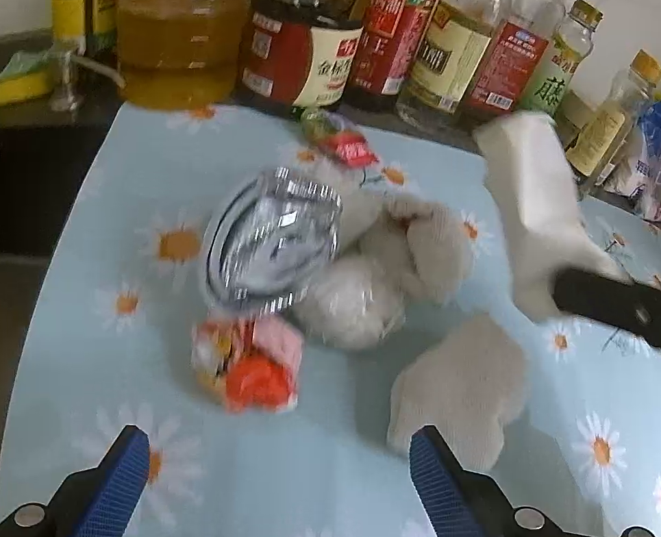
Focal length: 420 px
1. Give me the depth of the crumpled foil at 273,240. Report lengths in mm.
About 174 millimeters from the camera.
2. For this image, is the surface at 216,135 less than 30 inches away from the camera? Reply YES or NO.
YES.
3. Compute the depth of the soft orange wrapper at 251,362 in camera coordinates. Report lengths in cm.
17.8 centimeters or so.
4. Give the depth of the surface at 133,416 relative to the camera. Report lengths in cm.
Approximately 18.2 centimeters.
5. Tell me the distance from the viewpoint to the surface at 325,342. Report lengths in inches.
Approximately 9.4 inches.
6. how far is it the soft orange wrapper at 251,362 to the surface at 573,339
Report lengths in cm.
Best guess: 26.3 centimeters.
